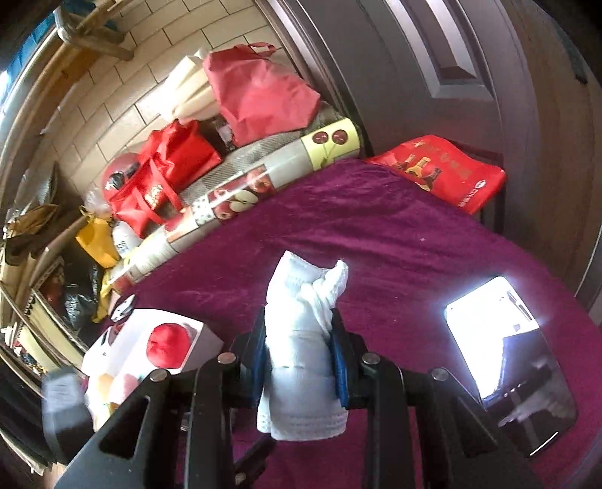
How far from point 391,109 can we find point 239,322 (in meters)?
0.672

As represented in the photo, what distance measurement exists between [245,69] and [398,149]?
0.487 meters

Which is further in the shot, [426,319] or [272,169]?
[272,169]

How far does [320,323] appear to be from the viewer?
91mm

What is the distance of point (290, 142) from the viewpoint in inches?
20.58

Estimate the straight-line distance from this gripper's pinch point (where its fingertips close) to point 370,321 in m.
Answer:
0.096

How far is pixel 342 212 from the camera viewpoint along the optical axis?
35.3 cm

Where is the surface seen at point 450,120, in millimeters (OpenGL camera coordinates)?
(385, 340, -419)

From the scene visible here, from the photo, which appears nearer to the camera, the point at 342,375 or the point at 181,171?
the point at 342,375

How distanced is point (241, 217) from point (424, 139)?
0.551m

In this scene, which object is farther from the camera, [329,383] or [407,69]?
[407,69]

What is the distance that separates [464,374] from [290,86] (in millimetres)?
645

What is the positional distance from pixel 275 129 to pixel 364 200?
13.66 inches

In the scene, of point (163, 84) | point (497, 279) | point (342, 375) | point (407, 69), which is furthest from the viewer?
point (163, 84)

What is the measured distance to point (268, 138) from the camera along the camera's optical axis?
1.844 feet

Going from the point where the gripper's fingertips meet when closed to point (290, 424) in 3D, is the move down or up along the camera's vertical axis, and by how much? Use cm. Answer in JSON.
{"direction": "down", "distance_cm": 3.0}

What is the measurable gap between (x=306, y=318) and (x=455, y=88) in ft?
1.928

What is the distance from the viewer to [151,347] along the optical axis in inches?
9.43

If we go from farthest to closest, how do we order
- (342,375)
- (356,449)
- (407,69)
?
(407,69)
(356,449)
(342,375)

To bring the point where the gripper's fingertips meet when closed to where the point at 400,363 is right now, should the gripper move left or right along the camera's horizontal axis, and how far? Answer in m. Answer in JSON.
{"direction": "right", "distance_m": 0.078}

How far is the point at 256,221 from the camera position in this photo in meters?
0.480

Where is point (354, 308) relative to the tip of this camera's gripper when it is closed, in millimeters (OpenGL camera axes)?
(53, -16, -87)

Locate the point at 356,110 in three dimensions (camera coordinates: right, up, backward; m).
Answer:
(0.163, 0.406, -0.546)

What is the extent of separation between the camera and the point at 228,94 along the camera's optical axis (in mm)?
490

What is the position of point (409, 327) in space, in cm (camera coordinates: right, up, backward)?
(9.3, -6.2, -17.3)

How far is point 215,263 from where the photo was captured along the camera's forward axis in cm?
42.9

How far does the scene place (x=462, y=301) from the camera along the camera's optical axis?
0.510 feet
